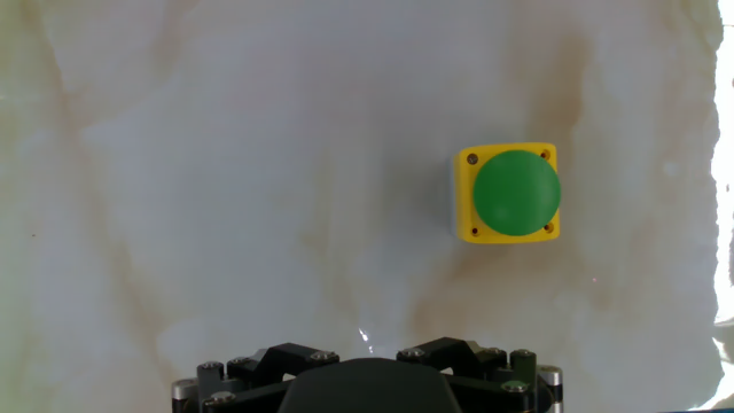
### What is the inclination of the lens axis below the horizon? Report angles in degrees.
89

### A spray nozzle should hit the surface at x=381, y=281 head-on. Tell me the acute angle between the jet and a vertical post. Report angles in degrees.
0

